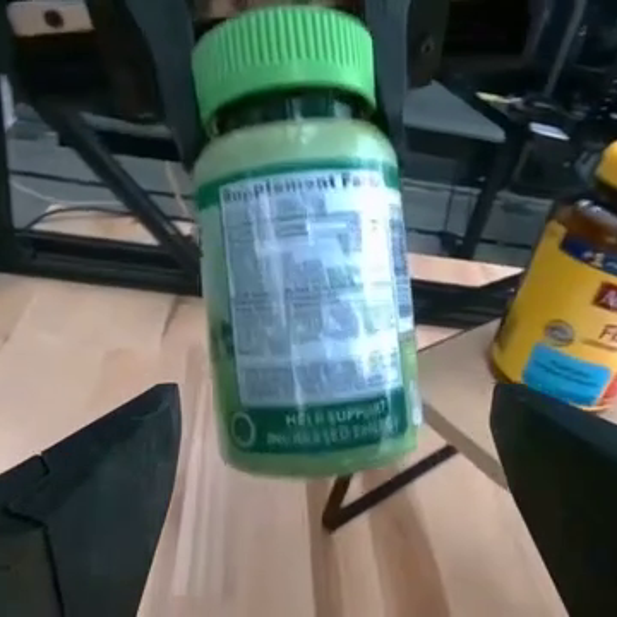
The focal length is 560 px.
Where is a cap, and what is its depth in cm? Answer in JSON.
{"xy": [283, 48], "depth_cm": 13.0}
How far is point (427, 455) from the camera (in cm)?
47.0
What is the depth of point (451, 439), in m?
0.28
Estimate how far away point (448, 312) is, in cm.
64.5
